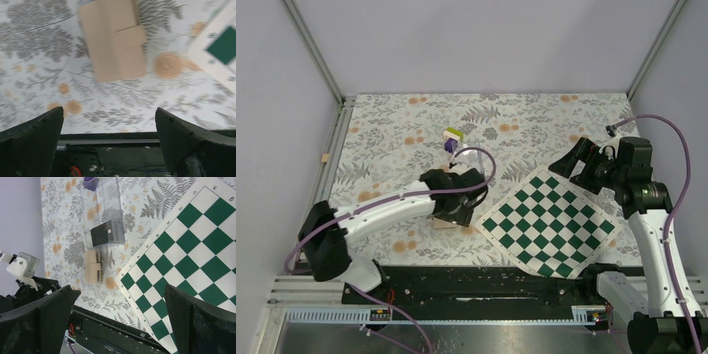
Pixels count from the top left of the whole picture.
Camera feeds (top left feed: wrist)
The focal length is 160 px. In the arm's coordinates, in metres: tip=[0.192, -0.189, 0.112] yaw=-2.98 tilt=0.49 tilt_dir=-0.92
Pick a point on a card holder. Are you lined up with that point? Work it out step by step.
Card holder: at (114, 36)
Spot straight below the gripper: (123, 77)
Gap right in the picture ≈ -0.013 m
Gap up in the picture ≈ 0.056 m
Picture right, in the arm's axes = (cos(yaw), sin(yaw)) = (cos(-2.98), sin(-2.98)) = (-0.987, -0.161)
Picture up, in the arm's axes = (-sin(yaw), cos(yaw)) = (0.161, -0.987)
Move = gap right × picture right + gap up × picture up = -0.013 × (-0.987, -0.161) + 0.056 × (0.161, -0.987) = (0.022, -0.053) m
Target = tip + move = (0.192, -0.189) + (0.022, -0.053) = (0.214, -0.242) m
Distance to move = √(0.022² + (-0.053)²) = 0.057 m
Lined up (within 0.02 m)? 0.057 ≥ 0.02, so no
